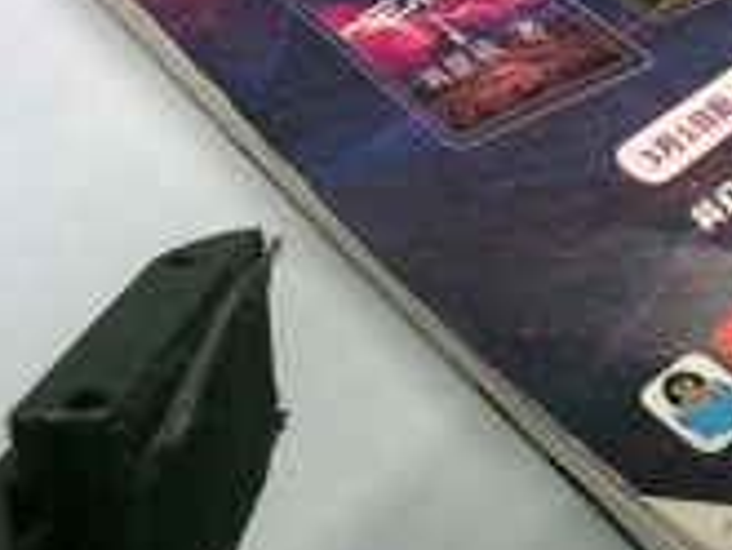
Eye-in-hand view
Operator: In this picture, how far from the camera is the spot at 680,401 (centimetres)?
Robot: 12.4
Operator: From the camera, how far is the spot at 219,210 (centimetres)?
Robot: 16.2
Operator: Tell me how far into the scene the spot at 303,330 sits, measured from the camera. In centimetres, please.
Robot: 14.8
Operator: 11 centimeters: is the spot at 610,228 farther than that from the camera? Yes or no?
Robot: yes
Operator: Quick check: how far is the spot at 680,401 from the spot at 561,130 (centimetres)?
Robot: 5.3
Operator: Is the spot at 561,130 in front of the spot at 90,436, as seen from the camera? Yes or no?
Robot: no
